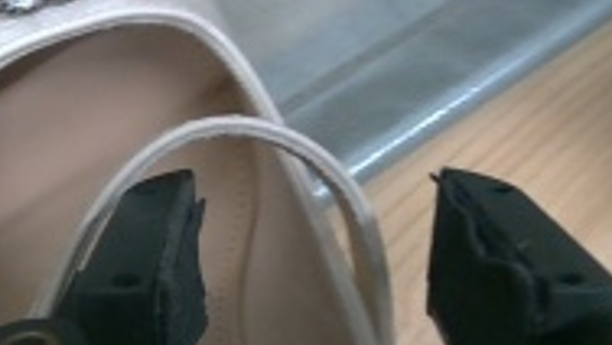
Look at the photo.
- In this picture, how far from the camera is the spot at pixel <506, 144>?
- 19.3 centimetres.
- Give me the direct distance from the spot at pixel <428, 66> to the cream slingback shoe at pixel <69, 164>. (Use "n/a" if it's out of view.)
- 9.9 centimetres.
